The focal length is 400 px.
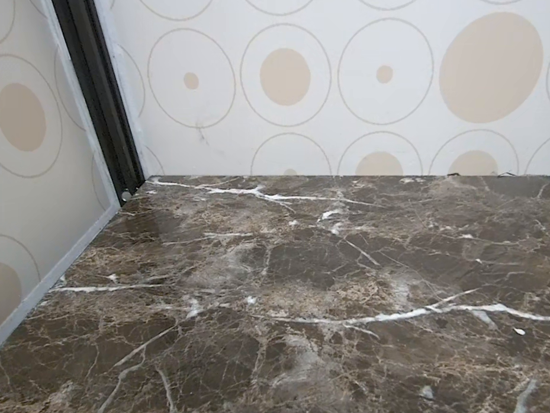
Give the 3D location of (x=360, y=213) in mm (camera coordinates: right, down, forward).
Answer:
(86, 7, 390)

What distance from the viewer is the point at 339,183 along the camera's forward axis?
1.458ft

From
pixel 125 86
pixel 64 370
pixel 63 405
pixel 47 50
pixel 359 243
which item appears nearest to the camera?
pixel 63 405

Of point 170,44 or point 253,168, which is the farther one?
point 253,168

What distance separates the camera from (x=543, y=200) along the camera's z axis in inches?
14.88

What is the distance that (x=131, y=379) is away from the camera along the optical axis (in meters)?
0.253

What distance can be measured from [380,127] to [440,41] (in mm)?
103

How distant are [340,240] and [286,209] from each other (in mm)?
76

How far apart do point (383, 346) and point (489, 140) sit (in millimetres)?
315

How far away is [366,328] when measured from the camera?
0.873 feet

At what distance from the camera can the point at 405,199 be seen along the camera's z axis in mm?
402

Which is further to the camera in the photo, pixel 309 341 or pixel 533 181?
pixel 533 181

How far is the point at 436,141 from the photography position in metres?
0.467

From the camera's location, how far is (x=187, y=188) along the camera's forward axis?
18.49 inches

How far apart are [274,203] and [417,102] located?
0.649 ft

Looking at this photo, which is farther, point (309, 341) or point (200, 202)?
point (200, 202)

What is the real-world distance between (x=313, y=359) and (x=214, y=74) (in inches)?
13.35

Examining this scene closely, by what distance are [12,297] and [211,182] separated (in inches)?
8.68

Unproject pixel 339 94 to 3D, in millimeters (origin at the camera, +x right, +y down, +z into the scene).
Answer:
(76, -119, 463)

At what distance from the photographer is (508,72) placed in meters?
0.423

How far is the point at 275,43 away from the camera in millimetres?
451

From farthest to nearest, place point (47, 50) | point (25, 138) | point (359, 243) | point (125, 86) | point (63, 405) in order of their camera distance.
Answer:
point (125, 86) > point (47, 50) > point (25, 138) > point (359, 243) > point (63, 405)

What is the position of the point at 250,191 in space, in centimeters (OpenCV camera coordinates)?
(-2.6, -1.4, 44.9)
